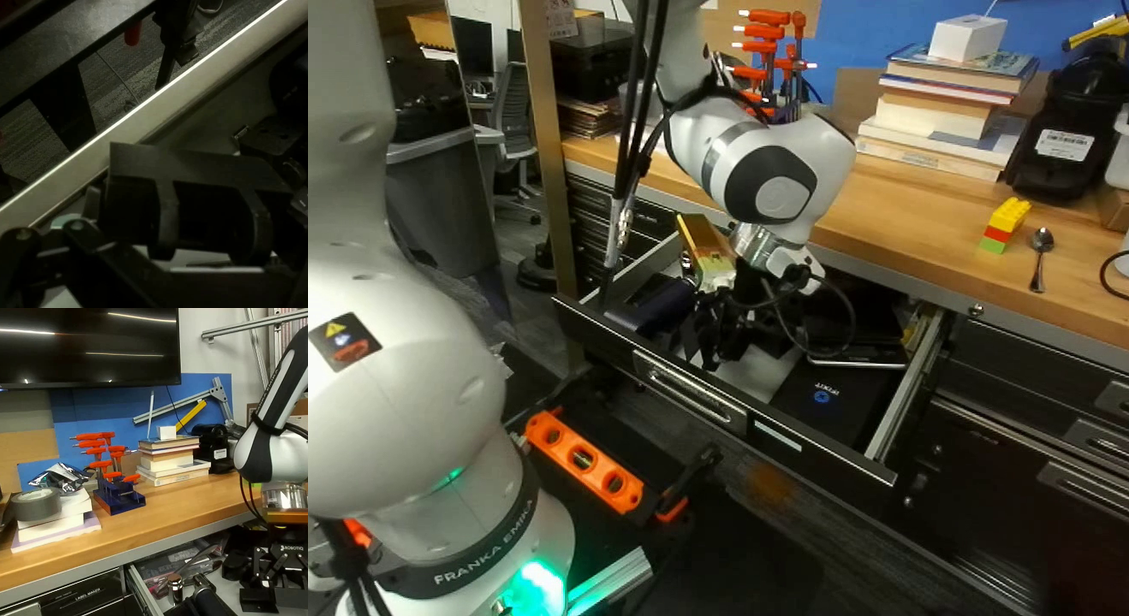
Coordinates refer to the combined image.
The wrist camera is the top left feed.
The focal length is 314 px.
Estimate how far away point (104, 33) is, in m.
0.25
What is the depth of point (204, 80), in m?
0.17
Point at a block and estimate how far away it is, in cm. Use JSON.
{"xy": [187, 164], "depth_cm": 13.8}
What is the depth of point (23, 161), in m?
1.07
